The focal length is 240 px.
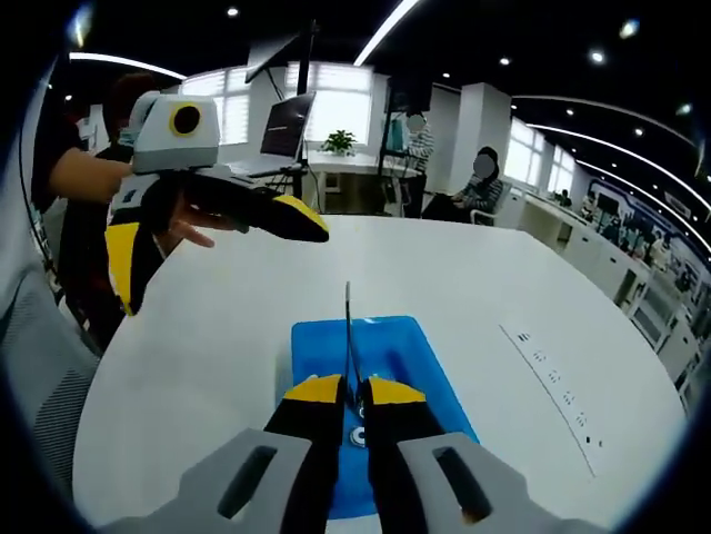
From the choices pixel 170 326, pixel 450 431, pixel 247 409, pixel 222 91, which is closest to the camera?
pixel 450 431

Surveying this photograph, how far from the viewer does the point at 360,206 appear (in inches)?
109.34

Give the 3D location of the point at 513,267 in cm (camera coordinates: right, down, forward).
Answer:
(38.7, -1.0, 48.6)

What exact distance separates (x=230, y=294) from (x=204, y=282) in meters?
0.063

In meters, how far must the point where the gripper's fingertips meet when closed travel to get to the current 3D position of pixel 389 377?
0.113

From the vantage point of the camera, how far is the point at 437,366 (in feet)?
0.595

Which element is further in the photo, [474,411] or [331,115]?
[331,115]

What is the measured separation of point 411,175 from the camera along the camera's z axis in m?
1.968

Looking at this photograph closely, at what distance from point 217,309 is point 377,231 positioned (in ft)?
1.317

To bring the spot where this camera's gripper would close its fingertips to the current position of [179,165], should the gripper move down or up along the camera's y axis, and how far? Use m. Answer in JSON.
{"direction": "up", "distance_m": 0.145}

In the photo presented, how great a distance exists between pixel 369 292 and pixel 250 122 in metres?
4.383

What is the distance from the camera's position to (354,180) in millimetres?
2695

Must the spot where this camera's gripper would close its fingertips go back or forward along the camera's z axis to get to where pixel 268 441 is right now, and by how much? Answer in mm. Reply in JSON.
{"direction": "back", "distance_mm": 74}

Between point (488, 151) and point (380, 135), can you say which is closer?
point (488, 151)

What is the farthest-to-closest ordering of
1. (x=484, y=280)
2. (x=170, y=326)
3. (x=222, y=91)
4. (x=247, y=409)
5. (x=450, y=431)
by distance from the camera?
(x=222, y=91), (x=484, y=280), (x=170, y=326), (x=247, y=409), (x=450, y=431)

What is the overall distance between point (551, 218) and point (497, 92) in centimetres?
231.9

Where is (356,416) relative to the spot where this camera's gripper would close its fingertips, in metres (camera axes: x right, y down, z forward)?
(-0.005, 0.068, 0.056)

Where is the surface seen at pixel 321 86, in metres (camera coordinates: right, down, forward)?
(-0.620, -3.218, 3.105)

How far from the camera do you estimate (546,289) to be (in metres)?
0.412

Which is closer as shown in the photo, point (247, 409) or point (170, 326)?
point (247, 409)

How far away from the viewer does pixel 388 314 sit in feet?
1.022

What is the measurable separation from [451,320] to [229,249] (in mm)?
418

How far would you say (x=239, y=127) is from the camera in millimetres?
3244

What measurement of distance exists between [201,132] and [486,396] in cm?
37.0

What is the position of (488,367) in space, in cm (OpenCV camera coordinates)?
(16.1, 11.8, 23.8)

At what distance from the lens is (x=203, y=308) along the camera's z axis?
27.1 cm

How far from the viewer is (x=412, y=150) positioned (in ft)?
5.128
